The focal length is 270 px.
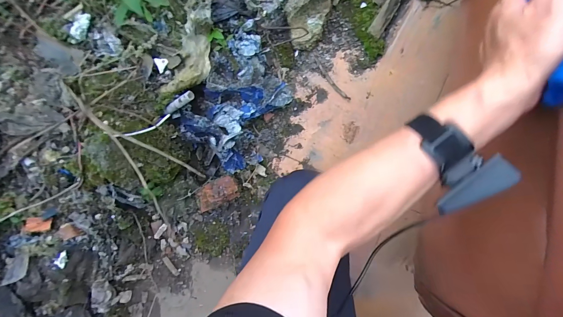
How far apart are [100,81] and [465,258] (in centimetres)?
70.0

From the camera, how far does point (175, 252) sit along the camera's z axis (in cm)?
69.1

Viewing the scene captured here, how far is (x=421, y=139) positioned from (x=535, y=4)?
139mm

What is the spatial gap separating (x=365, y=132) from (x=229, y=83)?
352mm

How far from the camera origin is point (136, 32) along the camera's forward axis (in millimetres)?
570

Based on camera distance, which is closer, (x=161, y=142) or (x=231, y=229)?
(x=161, y=142)

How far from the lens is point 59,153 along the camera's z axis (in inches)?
22.98

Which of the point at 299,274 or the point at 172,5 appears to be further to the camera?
the point at 172,5

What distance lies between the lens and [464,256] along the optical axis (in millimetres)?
362

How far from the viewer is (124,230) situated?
2.092 feet

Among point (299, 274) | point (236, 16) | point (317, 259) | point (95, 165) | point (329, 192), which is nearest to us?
point (299, 274)

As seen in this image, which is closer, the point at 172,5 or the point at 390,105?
the point at 172,5

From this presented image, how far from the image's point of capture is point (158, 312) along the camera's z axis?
27.30 inches

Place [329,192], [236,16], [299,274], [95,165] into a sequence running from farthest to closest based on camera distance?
[236,16]
[95,165]
[329,192]
[299,274]

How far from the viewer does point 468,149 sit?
0.24 meters

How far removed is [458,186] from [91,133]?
2.131ft

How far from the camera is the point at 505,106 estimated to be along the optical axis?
23.3cm

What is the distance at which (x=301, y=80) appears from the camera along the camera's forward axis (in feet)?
2.27

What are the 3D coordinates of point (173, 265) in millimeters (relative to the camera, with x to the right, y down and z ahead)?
(-274, 270, 689)

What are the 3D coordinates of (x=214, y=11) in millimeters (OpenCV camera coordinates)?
(-155, -342, 633)

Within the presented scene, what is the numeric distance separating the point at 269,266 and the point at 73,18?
0.69m

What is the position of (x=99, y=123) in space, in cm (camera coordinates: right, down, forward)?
(-31.4, -6.0, 47.0)

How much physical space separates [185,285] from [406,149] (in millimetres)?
652
